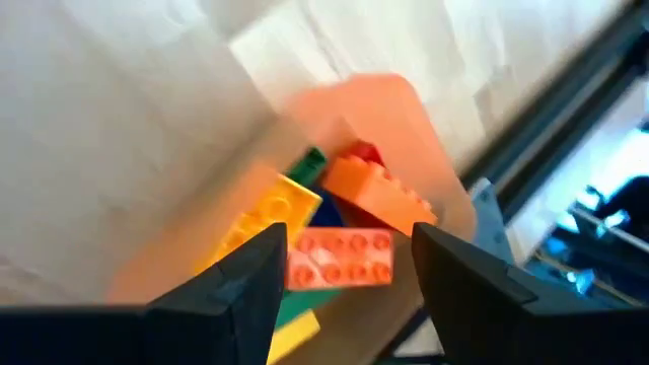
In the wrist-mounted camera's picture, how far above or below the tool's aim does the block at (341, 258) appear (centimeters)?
From the hand camera's perspective, the block at (341, 258) is offset from the gripper centerline by 4.3 centimetres down.

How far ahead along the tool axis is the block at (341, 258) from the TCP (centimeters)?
Depth-wise, along the approach, the block at (341, 258) lies in front of the fingers by 5.3 centimetres.

